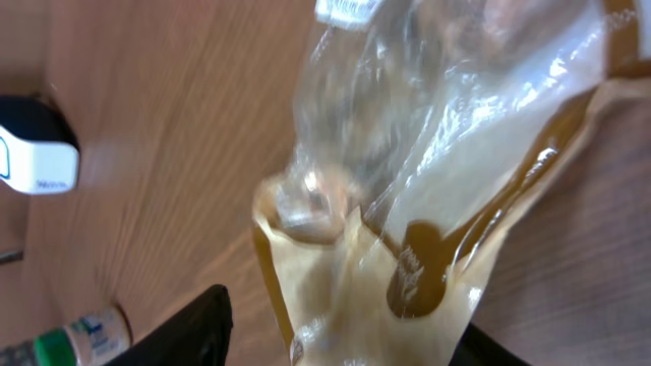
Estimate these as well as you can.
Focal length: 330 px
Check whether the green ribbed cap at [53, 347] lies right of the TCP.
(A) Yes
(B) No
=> (B)
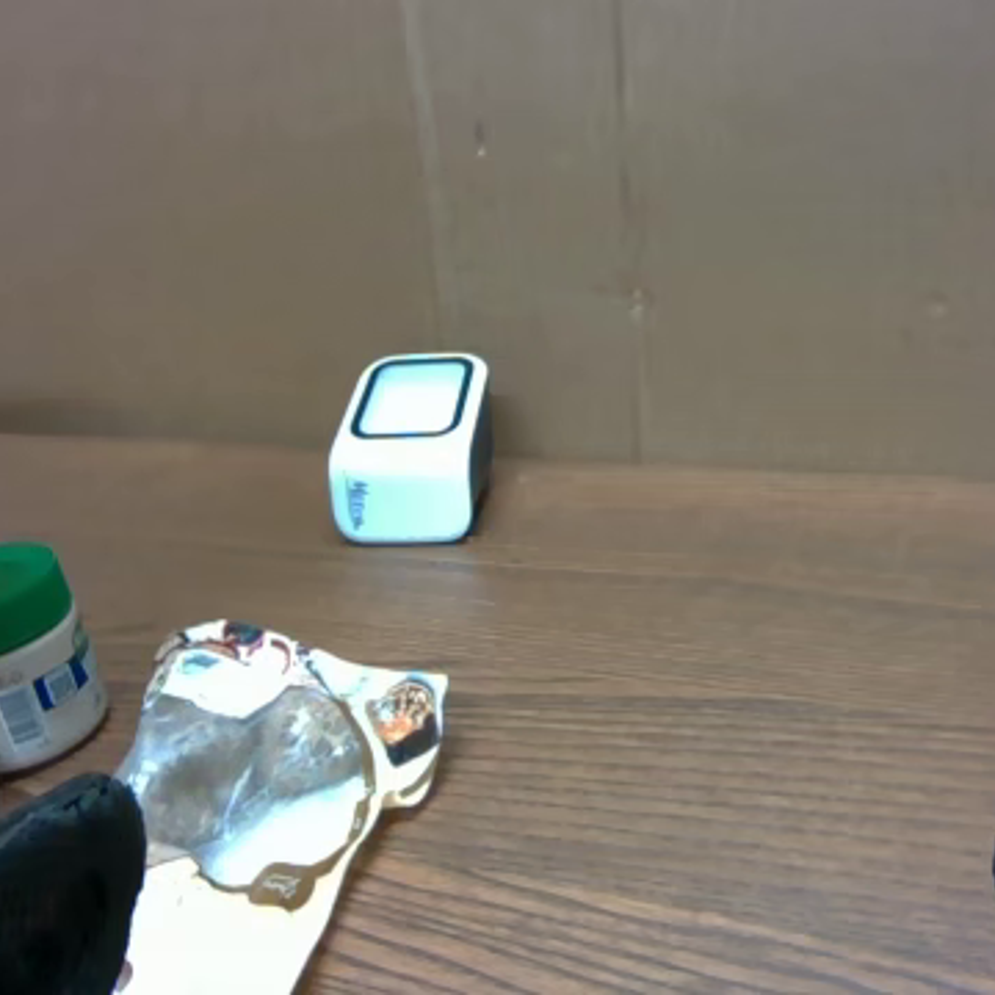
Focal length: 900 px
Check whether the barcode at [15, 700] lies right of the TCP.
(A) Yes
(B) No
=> (B)
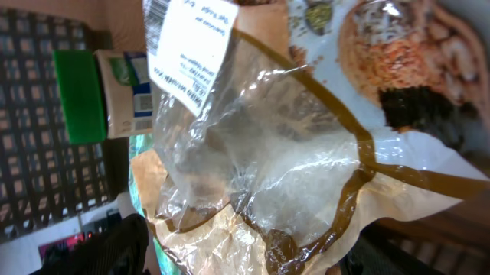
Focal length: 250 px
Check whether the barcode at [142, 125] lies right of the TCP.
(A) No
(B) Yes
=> (A)
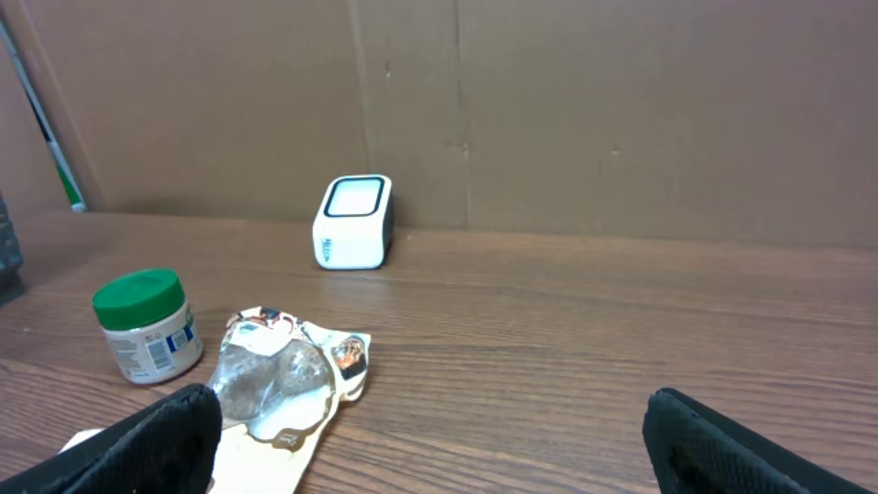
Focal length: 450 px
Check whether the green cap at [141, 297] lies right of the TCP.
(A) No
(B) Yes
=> (A)
